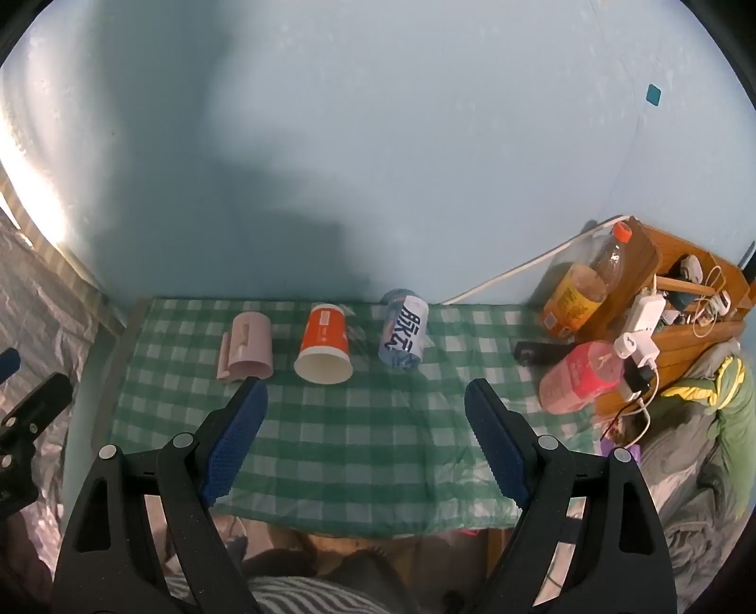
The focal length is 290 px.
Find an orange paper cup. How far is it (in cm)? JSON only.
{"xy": [324, 361], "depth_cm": 42.0}
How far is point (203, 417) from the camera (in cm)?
40.9
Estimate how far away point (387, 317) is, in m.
0.471
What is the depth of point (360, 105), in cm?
26.7
